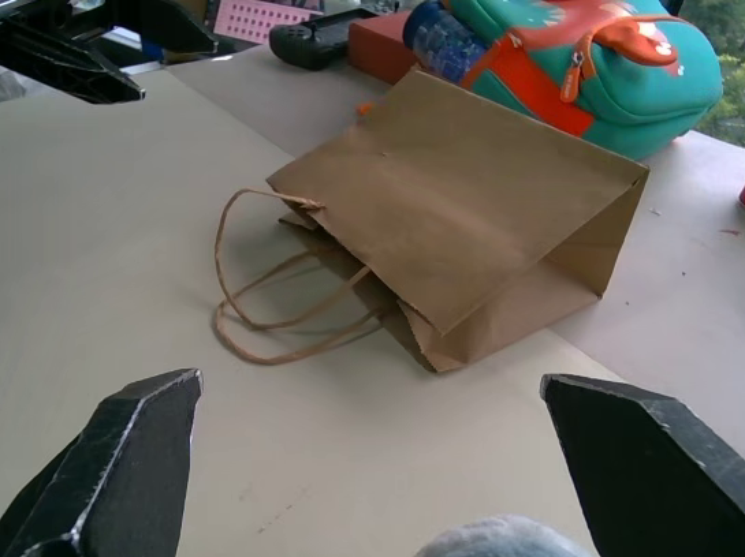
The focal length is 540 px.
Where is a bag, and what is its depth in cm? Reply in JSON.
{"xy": [470, 221], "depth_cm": 33.4}
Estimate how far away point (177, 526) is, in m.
0.086
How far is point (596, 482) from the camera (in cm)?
8.8
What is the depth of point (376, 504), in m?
0.261
